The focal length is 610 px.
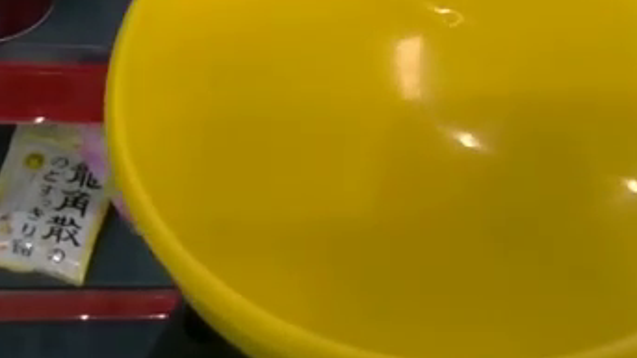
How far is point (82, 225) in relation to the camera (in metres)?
0.747

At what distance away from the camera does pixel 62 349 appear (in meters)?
1.087

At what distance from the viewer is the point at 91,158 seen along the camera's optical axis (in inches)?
26.43

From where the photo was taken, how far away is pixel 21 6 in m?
0.355

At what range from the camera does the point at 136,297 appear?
0.741 meters

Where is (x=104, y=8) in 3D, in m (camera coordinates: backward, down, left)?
(-0.383, -0.105, 0.131)

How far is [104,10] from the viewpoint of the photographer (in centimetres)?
38.2

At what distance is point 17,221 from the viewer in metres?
0.743

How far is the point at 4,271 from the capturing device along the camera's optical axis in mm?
738

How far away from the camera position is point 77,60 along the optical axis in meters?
0.368
